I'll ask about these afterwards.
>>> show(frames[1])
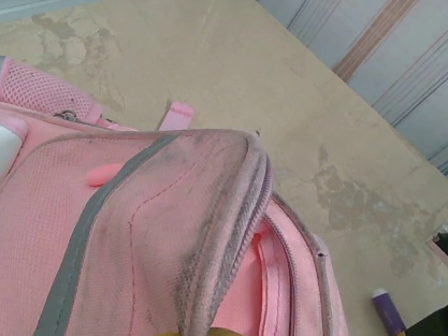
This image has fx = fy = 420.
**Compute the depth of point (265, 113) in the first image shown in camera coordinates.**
about 51.7 cm

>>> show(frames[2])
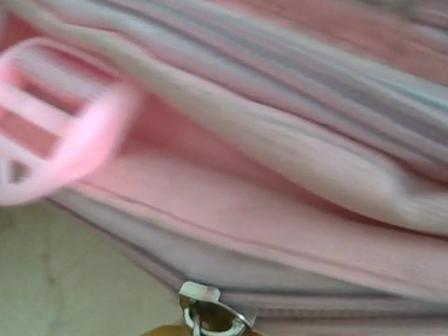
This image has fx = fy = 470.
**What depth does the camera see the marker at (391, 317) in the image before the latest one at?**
about 40.3 cm

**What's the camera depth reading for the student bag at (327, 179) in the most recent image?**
about 7.5 cm

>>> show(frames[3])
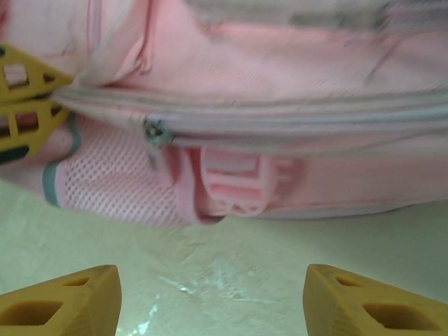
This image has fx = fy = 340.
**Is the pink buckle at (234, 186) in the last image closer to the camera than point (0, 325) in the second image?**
yes

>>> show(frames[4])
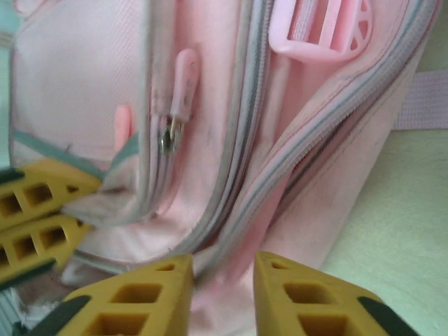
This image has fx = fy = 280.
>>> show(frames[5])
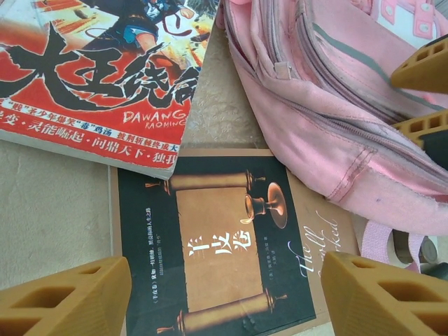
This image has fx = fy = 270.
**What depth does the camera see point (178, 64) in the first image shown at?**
about 50.1 cm

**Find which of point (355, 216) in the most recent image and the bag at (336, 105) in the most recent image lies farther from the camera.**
point (355, 216) in the most recent image

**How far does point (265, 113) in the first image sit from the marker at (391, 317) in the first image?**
about 26.2 cm

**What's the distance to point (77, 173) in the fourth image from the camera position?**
about 15.1 cm

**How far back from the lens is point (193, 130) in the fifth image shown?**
about 23.6 cm

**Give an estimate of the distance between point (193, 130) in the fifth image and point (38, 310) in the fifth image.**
about 18.7 cm

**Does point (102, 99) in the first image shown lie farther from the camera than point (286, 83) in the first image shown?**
no

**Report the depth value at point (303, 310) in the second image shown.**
about 7.9 cm

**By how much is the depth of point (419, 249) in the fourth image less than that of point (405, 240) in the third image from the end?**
4.6 cm

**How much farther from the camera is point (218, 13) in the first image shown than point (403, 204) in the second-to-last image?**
47.6 cm

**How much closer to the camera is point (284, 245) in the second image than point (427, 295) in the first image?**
37.6 cm

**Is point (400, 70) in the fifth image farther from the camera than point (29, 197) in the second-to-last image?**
yes

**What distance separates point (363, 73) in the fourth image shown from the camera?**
about 9.2 cm

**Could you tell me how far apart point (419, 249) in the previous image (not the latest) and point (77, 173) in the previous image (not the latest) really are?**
about 17.4 cm

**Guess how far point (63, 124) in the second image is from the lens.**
about 8.8 cm

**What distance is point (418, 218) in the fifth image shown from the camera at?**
about 21.1 cm

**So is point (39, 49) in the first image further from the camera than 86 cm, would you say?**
no

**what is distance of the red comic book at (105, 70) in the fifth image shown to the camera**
about 19.5 cm

